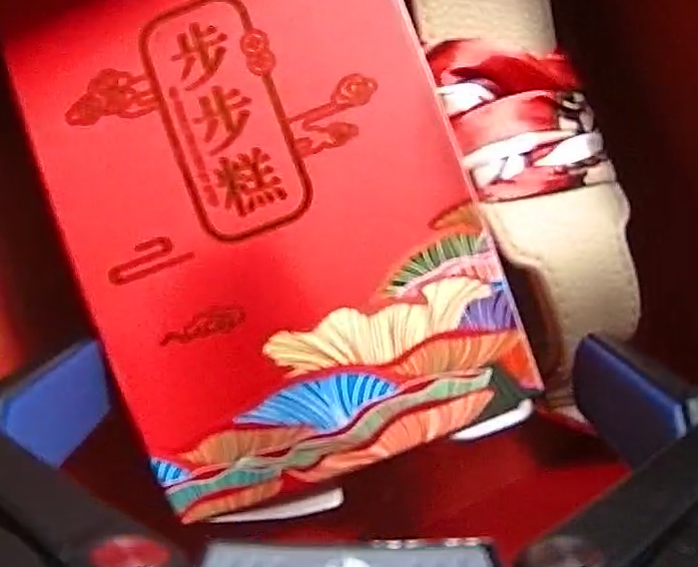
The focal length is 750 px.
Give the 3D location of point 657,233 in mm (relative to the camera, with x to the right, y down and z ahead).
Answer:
(95, -13, 218)

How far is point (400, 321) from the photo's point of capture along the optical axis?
0.481ft

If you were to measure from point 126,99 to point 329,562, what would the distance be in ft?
0.333

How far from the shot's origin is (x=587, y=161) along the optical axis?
18.3 centimetres

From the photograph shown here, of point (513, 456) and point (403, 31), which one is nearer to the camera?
point (403, 31)

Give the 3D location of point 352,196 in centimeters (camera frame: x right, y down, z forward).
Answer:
(0.1, -1.6, 14.2)

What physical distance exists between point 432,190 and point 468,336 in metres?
0.030

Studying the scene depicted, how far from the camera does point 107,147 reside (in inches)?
5.42

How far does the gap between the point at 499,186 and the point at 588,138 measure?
3.0 centimetres

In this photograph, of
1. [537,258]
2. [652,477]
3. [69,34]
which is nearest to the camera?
[652,477]

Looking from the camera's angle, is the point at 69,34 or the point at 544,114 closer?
the point at 69,34

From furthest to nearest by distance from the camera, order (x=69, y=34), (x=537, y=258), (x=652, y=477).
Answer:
1. (x=537, y=258)
2. (x=69, y=34)
3. (x=652, y=477)

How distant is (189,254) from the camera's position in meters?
0.141

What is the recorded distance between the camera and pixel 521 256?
178mm

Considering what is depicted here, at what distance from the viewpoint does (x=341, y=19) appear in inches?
5.42

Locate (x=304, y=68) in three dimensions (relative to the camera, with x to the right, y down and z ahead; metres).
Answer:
(-0.008, -0.041, 0.138)

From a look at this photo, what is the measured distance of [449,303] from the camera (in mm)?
147

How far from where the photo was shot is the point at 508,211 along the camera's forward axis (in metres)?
0.178

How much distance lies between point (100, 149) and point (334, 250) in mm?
49

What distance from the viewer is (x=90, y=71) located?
0.445 ft

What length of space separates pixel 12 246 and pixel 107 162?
0.047 meters

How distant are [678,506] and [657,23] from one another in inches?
6.34
